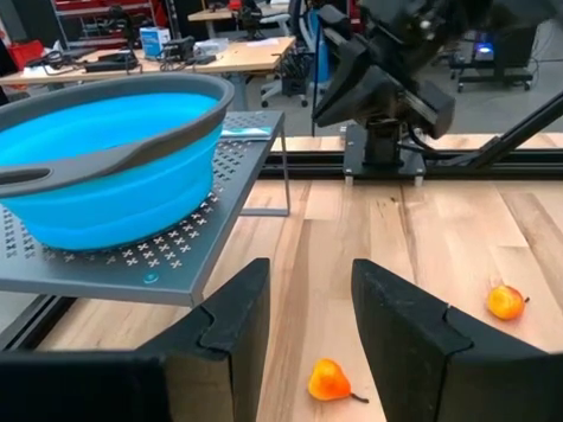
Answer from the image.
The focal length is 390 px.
Question: How far away does the blue bowl at [94, 167] sit from the point where this was shot? I need it in centimetres. No need to be exact.
Answer: 18 cm, roughly.

Question: Would you say the tiny pear-shaped orange fruit at [328, 382] is wider than 1 cm?
Answer: Yes

Question: Q: distance between the blue bowl at [94, 167] and the tiny pear-shaped orange fruit at [328, 382]? I need it in centimetres. No need to be exact.
Answer: The distance is about 24 cm.

